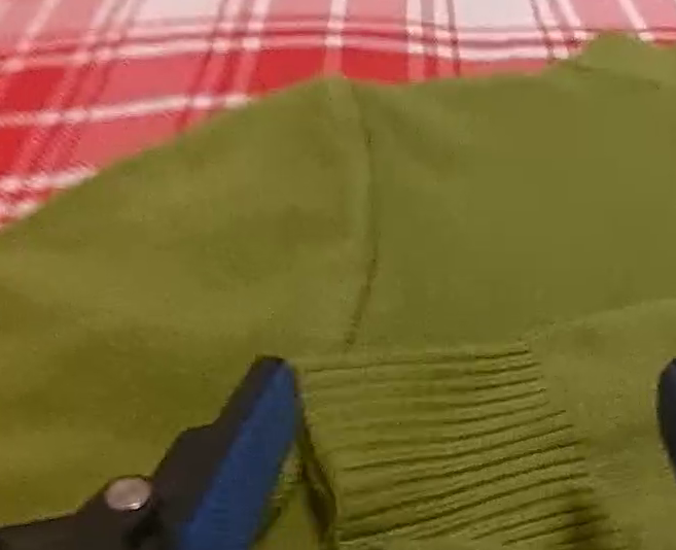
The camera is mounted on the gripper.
Is the spot at (290, 314) nearer to the camera than the spot at (267, 20), or the other way round?
Answer: the spot at (290, 314)
In this picture, how far from the camera is the spot at (171, 539)? No need to be exact. Say it as you would aloud.
Answer: three inches
Based on this photo, what's the distance between the spot at (611, 168) and the spot at (114, 406)? No need to be exact. Say it as you would aloud.
Answer: seven inches
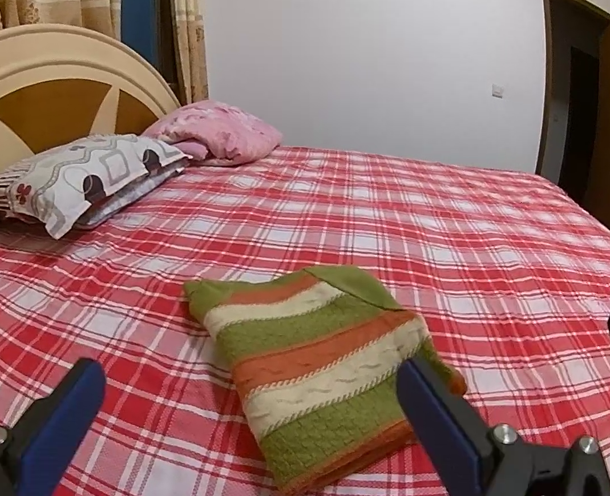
Is the spot at (154, 11) nearer to the camera than the spot at (513, 156), or the other way round?
Answer: the spot at (154, 11)
In this picture, how far from the camera is the spot at (207, 270)? No need to be exact. Say it as you would aloud.
Answer: twenty-one inches
Based on this photo, what's the distance between the spot at (154, 11) and the spot at (191, 392)? No need to be exact. Say it as you would aloud.
Answer: sixty-eight inches
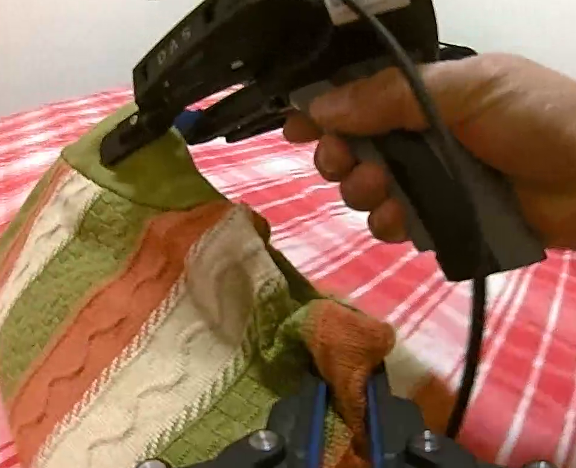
Is the spot at (537, 292) nearer to the camera than the spot at (490, 225), or the other way round?
Answer: the spot at (490, 225)
In this picture, how far from the camera is the spot at (511, 301)? No need to be exact. Say it as you would aloud.
Answer: twelve inches
Based on this photo, what's the distance between the spot at (316, 263) and the spot at (132, 181)? No need to be exact. Say it as you would aloud.
Answer: eight inches
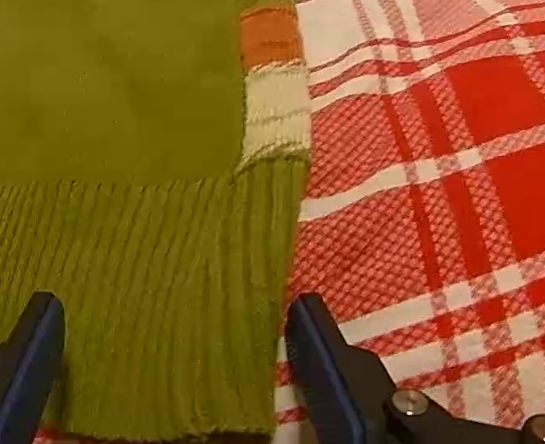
Is the spot at (407, 394) nearer to the camera than the spot at (23, 206), or the other way round?
Answer: the spot at (407, 394)
In this picture, how far from the camera is the spot at (455, 141)? No need to be exact. Say it as you would aloud.
Answer: six inches
Based on this photo, what's the distance between the spot at (407, 394) and the spot at (23, 206)? No need to be exact. Say it as you would aloud.
Answer: five inches
